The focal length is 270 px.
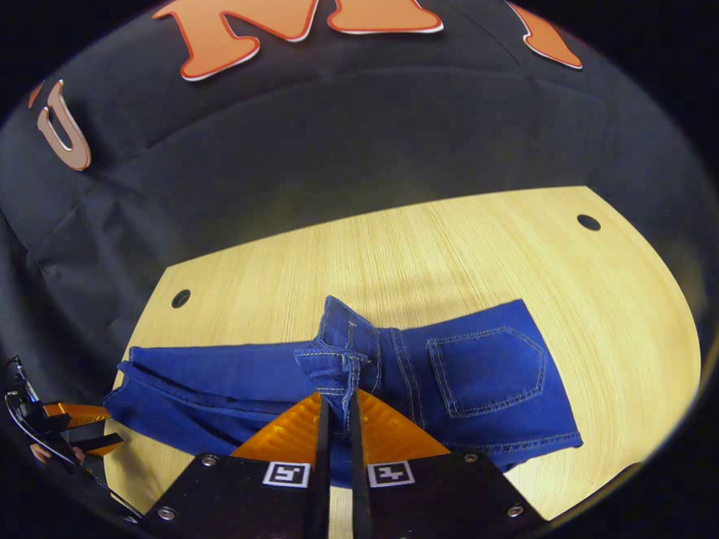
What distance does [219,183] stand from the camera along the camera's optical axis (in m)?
0.380

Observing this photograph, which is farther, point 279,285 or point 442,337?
point 279,285

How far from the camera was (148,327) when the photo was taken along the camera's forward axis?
0.405 metres

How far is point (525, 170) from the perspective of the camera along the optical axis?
405mm

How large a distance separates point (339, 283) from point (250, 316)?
149 mm

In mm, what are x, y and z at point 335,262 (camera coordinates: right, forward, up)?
(-37, 413, 12)

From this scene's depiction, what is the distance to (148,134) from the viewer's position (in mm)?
256

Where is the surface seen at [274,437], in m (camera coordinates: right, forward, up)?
(-0.034, 0.083, -0.080)

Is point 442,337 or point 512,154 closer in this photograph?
point 442,337

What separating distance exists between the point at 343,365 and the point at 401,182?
380 millimetres

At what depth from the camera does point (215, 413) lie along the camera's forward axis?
0.720 ft

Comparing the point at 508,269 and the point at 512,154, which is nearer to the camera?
the point at 508,269

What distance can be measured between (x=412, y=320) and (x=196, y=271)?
1.546 feet

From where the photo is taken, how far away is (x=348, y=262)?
1.341ft

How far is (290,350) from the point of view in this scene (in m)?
0.273

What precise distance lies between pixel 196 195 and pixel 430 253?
42.1 centimetres

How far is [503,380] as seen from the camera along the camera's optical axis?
0.586 feet
